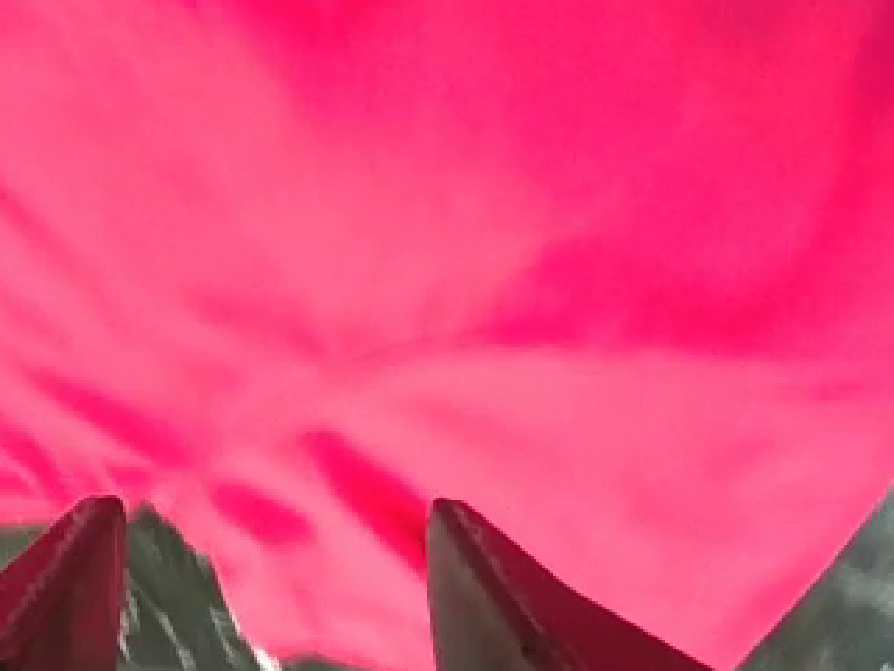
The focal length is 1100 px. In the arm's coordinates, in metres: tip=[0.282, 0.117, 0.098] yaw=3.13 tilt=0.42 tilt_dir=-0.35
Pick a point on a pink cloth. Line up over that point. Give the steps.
Pink cloth: at (283, 121)
Where the gripper would land: (444, 207)
Gap right in the image ≈ -0.032 m
Gap up in the image ≈ 0.013 m
Image right, in the arm's axes = (cos(yaw), sin(yaw)) = (cos(3.13), sin(3.13)) = (-1.000, 0.012)
Image up, in the arm's axes = (-sin(yaw), cos(yaw)) = (-0.012, -1.000)
Move = gap right × image right + gap up × image up = -0.032 × (-1.000, 0.012) + 0.013 × (-0.012, -1.000) = (0.032, -0.013) m
Goal = tip + move = (0.282, 0.117) + (0.032, -0.013) = (0.314, 0.104) m
Length of the move = √(0.032² + (-0.013)²) = 0.035 m
Lined up before moving (within 0.02 m)? 0.035 ≥ 0.02, so no
